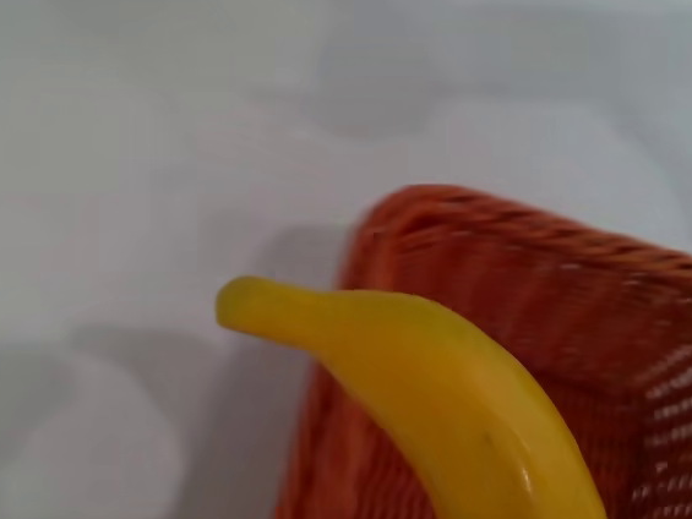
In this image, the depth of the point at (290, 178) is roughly 0.378 m.
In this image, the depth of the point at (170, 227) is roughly 0.356 m.
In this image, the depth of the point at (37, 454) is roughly 0.309 m.
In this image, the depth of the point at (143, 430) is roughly 0.321 m.
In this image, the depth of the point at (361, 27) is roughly 0.422 m.
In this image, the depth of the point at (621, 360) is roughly 0.340 m.
